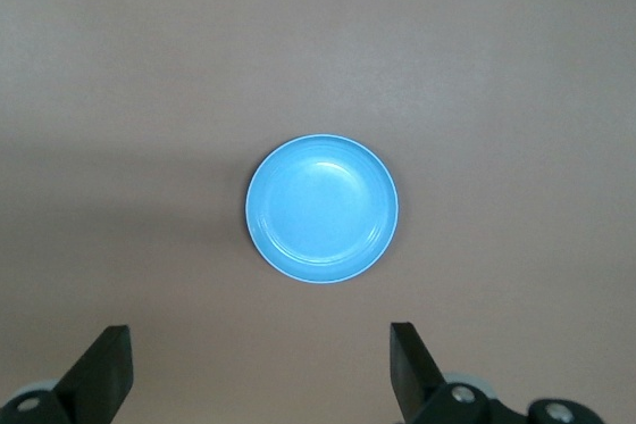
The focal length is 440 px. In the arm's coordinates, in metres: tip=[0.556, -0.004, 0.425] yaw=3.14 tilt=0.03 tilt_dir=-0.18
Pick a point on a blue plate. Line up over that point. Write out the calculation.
Blue plate: pixel (323, 208)
Spot straight below the gripper: (290, 180)
Offset right in the picture ≈ 0.043 m
Offset up in the picture ≈ -0.039 m
Picture right, in the arm's axes = (cos(yaw), sin(yaw)) = (cos(3.14), sin(3.14)) = (-1.000, 0.002)
Picture up, in the arm's axes = (-sin(yaw), cos(yaw)) = (-0.002, -1.000)
Move = offset right × picture right + offset up × picture up = 0.043 × (-1.000, 0.002) + (-0.039) × (-0.002, -1.000) = (-0.043, 0.039) m
New position = tip + move = (0.556, -0.004) + (-0.043, 0.039) = (0.513, 0.035) m
Distance to move = √((-0.043)² + 0.039²) = 0.058 m
Already lined up (within 0.02 m)? 0.058 ≥ 0.02, so no
